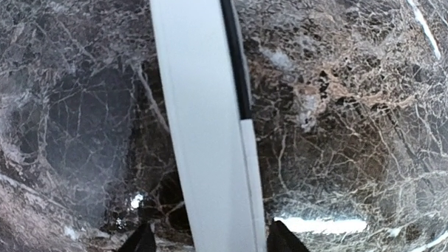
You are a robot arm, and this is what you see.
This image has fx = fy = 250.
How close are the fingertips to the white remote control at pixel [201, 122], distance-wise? 52 mm.
